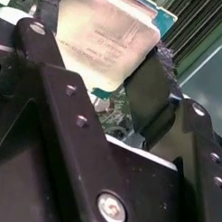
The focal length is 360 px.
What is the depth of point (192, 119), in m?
0.113
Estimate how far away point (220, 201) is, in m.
0.078
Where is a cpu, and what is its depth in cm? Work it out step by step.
Pixel: (108, 30)
Endpoints: (59, 4), (143, 61)
Span in pixels = √((143 − 59)² + (61 − 4)²) = 102 px
Actual span ≈ 4.3 cm
Depth = focal length × actual span / span in pixels = 360 × 4.3 / 102 = 15.2 cm
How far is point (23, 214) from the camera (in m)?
0.060
